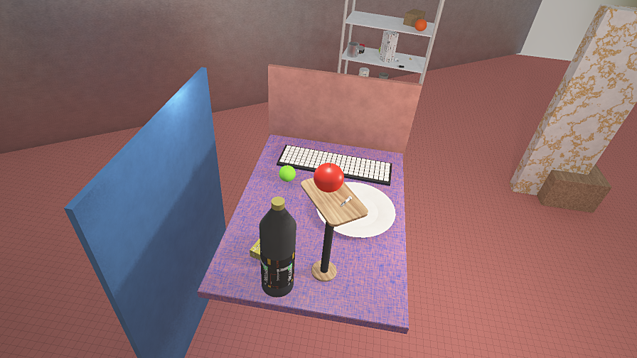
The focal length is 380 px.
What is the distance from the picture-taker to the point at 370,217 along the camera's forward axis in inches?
50.04

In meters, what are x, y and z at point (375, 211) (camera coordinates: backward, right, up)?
(-1.296, 0.192, -0.110)

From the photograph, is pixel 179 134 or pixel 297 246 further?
pixel 179 134

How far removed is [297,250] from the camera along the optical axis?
3.764 ft

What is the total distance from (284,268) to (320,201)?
198 millimetres

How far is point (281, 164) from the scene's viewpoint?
4.753ft

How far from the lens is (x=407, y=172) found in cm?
290.8

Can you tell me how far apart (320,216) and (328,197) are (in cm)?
34.8

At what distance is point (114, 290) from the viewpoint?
1085mm

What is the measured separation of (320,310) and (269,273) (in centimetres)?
17.1

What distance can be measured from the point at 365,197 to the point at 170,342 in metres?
0.99

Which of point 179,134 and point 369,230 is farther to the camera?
point 179,134

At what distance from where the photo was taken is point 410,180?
2837 millimetres

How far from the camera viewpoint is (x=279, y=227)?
866mm

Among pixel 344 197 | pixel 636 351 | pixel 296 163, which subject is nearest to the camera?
pixel 344 197

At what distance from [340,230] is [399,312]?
30.9cm

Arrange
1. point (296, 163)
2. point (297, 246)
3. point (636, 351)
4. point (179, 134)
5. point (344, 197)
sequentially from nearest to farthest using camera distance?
point (344, 197)
point (297, 246)
point (179, 134)
point (296, 163)
point (636, 351)

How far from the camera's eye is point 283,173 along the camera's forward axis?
135.4 cm

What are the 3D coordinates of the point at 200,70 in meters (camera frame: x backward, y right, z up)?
(-1.461, -0.453, 0.415)

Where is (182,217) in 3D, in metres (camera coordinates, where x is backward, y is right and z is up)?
(-1.473, -0.526, -0.150)

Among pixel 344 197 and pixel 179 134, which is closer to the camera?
pixel 344 197

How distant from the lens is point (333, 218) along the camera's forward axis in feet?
2.80

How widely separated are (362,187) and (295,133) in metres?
0.42
